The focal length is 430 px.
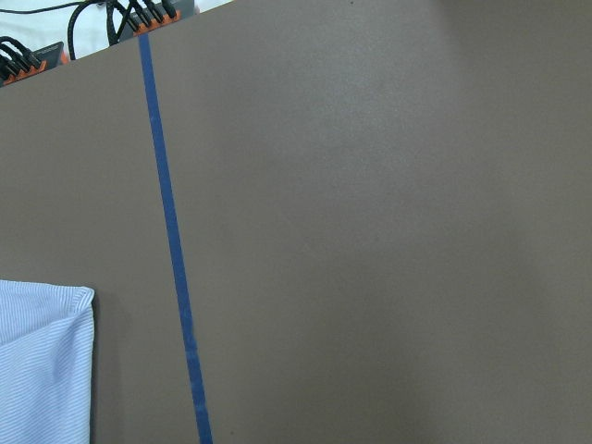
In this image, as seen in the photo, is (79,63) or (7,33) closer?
(79,63)

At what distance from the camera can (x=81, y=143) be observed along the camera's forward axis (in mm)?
383

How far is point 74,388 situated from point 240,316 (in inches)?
5.66

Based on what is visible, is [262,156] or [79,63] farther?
[79,63]

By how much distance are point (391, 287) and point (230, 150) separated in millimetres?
168

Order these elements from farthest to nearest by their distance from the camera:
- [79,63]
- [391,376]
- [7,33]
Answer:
[7,33], [79,63], [391,376]

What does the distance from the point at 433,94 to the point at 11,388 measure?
0.41 meters

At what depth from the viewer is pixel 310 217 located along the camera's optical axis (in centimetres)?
32.7

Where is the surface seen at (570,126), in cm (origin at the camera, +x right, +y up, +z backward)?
(19.2, 6.6, -30.0)

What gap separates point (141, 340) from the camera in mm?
337

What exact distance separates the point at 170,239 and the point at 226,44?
6.85 inches

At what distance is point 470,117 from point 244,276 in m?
0.21

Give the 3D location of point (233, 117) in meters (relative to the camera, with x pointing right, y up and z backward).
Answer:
(-0.053, 0.086, -0.356)

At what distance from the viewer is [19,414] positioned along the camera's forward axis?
1.102ft

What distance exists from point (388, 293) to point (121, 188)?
0.779 ft

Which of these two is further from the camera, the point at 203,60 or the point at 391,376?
the point at 203,60

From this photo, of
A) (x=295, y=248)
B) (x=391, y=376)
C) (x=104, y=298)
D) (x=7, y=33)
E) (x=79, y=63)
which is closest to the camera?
(x=391, y=376)

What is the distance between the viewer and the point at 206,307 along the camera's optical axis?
0.33 metres

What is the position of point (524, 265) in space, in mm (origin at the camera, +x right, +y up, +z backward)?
(154, -31, -289)

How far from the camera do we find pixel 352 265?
1.028 ft

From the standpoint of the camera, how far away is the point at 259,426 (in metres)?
0.31

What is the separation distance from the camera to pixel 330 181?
0.33 meters

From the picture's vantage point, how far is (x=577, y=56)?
0.31 meters
